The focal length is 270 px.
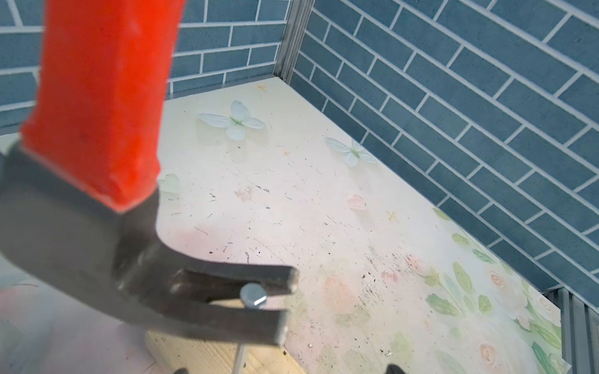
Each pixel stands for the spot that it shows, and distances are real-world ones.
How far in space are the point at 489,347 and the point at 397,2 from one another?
541 mm

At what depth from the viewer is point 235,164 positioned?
1.341 ft

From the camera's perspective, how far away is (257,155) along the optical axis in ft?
1.445

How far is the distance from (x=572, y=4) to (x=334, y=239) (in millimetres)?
431

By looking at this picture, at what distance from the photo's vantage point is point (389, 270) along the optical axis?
385mm

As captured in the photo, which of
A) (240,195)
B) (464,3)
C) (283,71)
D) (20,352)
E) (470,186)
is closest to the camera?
(20,352)

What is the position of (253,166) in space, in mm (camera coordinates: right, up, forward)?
(-73, 28, 422)

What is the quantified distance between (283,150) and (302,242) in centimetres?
17.7

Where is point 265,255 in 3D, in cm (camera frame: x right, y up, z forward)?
(-4.3, -8.1, 32.5)

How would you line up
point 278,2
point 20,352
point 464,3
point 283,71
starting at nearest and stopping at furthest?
point 20,352 < point 464,3 < point 278,2 < point 283,71

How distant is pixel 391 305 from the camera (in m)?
0.346

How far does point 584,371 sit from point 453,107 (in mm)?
439

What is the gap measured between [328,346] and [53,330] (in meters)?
0.255

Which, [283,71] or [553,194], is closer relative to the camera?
[553,194]

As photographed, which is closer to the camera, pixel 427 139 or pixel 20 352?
pixel 20 352

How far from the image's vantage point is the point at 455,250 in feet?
1.555

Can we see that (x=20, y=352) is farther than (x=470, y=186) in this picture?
No

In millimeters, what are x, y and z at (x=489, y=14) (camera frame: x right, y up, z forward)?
(289, 242, 454)

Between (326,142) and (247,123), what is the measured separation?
158 mm

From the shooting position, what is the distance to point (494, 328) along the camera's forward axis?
387 millimetres

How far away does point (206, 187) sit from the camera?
1.177 ft

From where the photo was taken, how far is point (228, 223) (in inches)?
13.17

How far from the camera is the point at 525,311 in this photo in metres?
0.437
